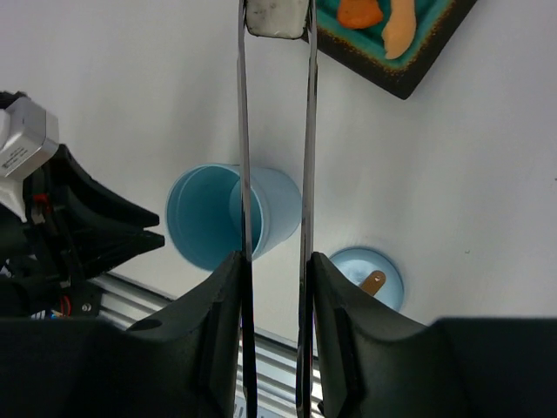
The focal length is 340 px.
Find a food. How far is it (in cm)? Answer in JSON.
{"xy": [357, 13], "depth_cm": 38.4}
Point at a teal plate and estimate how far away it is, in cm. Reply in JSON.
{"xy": [359, 50], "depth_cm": 40.1}
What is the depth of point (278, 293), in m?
0.477
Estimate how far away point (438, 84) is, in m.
0.395
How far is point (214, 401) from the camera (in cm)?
6.8
